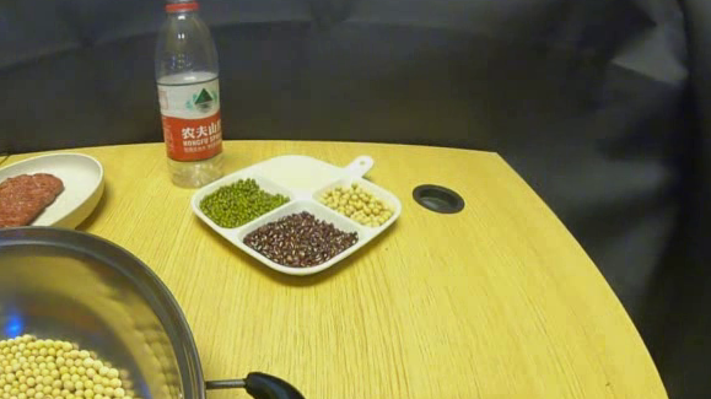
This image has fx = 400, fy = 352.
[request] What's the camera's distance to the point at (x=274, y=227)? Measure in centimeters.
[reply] The camera is 32.1 centimeters from the point at (x=274, y=227).
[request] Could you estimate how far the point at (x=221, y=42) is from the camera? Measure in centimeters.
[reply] Somewhere near 44.6 centimeters.
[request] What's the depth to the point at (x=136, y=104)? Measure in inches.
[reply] It's about 18.5 inches away.
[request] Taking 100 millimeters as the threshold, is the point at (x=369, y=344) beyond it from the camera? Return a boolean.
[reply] True
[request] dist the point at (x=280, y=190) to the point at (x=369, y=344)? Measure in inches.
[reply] Roughly 7.7 inches.
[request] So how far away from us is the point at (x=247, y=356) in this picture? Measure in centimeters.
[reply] Depth: 21.7 centimeters.
